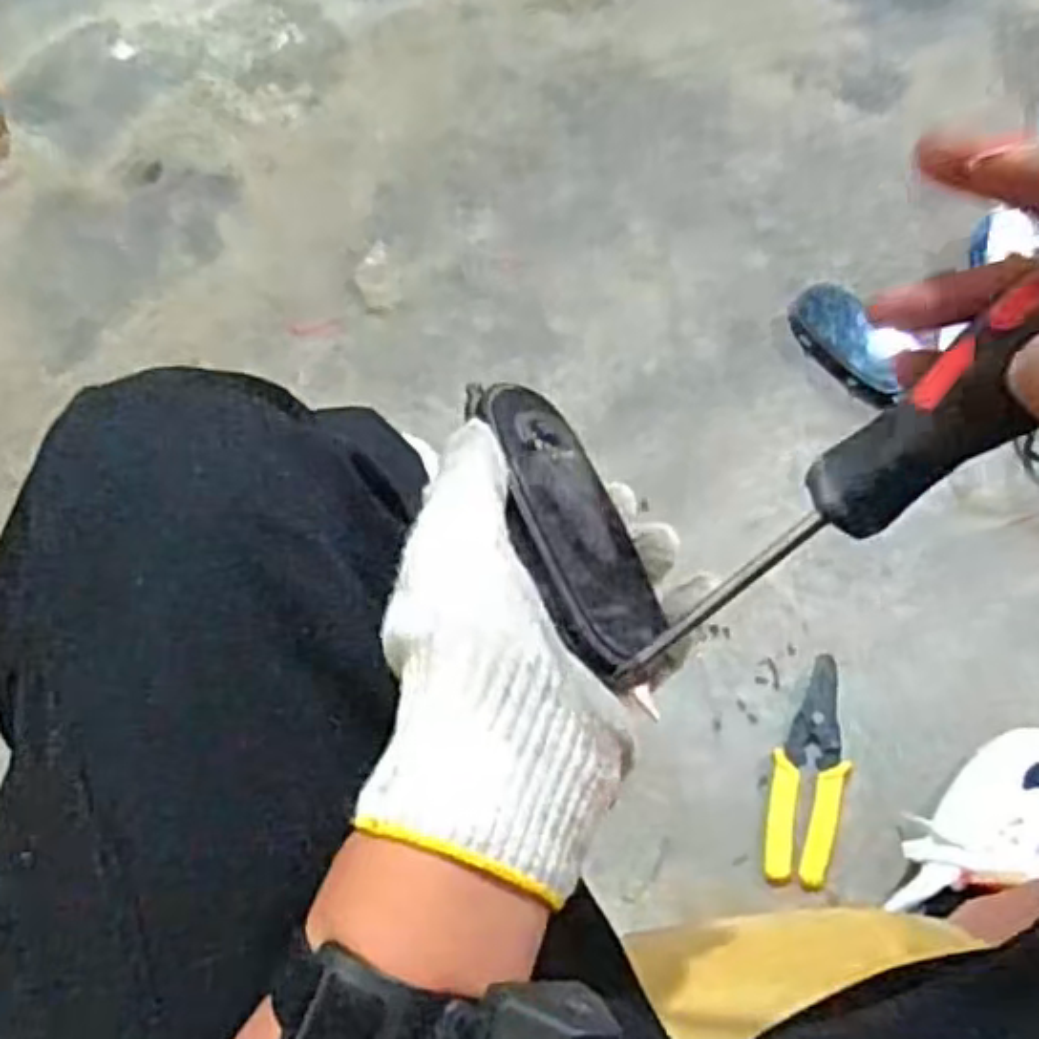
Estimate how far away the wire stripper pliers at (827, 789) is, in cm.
78.6
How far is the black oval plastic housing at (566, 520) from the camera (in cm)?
41.6
